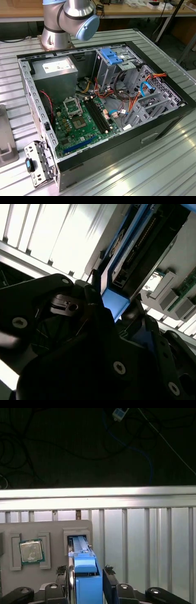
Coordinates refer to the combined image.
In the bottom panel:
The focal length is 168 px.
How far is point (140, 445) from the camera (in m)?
1.124
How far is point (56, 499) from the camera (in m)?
0.284
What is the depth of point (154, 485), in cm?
114.0
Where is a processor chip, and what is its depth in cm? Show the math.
Position in the image: (31, 551)
Opposite edges: (20, 553), (43, 549)
Size in the image = sqrt((43 - 20)^2 + (553 - 549)^2) = 23 px
True size ≈ 3.6 cm
Distance from the camera = focal length * true size / size in the image = 168 * 3.6 / 23 = 26.3 cm
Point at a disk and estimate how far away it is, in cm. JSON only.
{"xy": [85, 576], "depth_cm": 12.9}
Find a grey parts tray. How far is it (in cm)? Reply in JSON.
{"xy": [53, 530], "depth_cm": 27.7}
